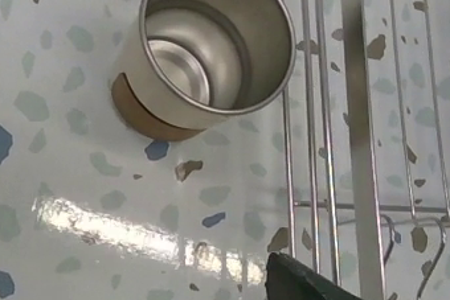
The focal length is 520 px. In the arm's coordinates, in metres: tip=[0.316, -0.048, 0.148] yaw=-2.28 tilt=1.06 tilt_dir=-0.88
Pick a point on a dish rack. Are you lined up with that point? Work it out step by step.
Dish rack: pixel (428, 200)
Spot straight below the gripper: (61, 269)
Gap right in the picture ≈ 0.256 m
Gap up in the picture ≈ 0.049 m
Picture right, in the arm's axes = (cos(yaw), sin(yaw)) = (cos(-2.28), sin(-2.28)) = (-0.651, -0.759)
Picture up, in the arm's axes = (-sin(yaw), cos(yaw)) = (0.759, -0.651)
Move = gap right × picture right + gap up × picture up = 0.256 × (-0.651, -0.759) + 0.049 × (0.759, -0.651) = (-0.129, -0.226) m
Target = tip + move = (0.316, -0.048) + (-0.129, -0.226) = (0.187, -0.274) m
Length of the move = √((-0.129)² + (-0.226)²) = 0.260 m
Lined up (within 0.02 m)? 0.260 ≥ 0.02, so no
